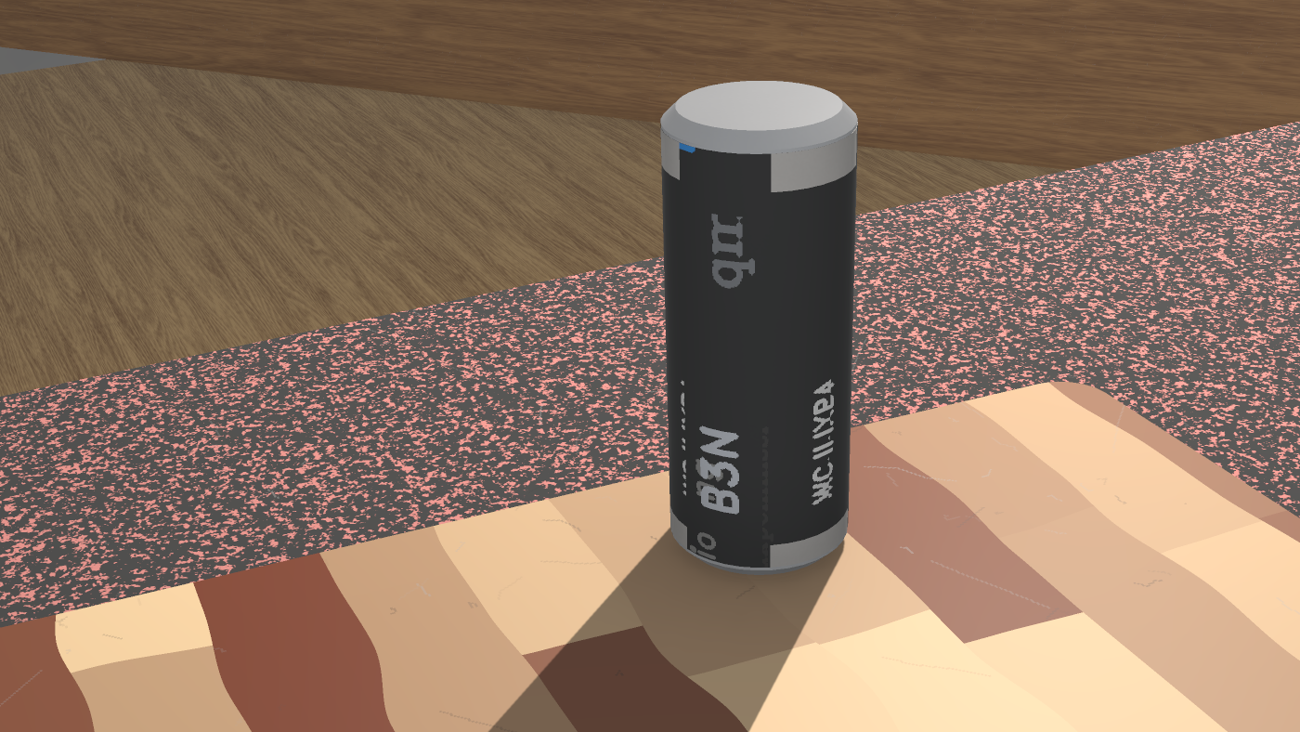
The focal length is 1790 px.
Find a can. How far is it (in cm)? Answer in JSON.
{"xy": [759, 321], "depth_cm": 47.8}
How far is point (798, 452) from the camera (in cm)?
49.7
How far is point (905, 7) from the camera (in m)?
3.641
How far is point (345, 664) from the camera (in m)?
0.482
